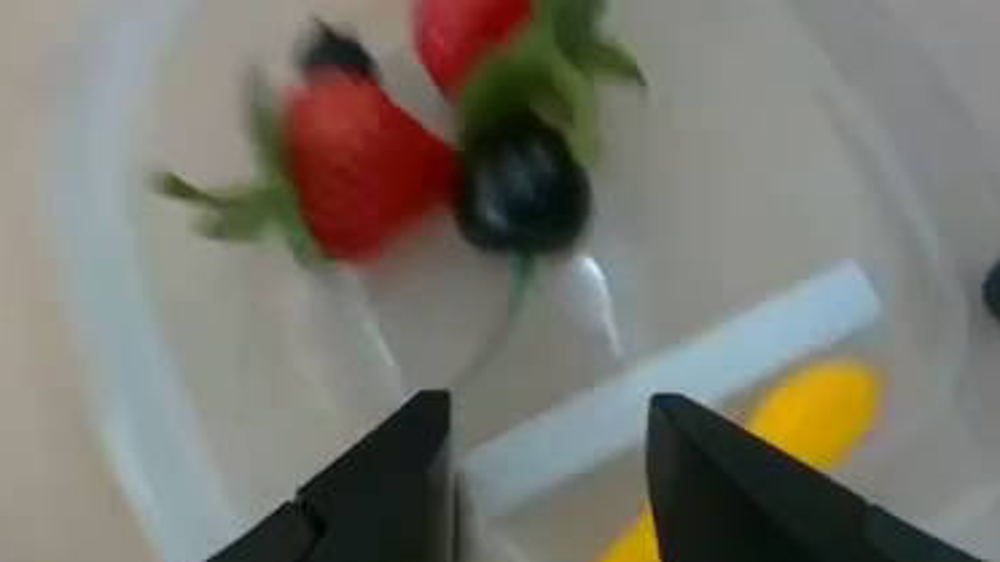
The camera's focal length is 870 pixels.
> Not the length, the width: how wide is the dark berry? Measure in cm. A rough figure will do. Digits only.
2
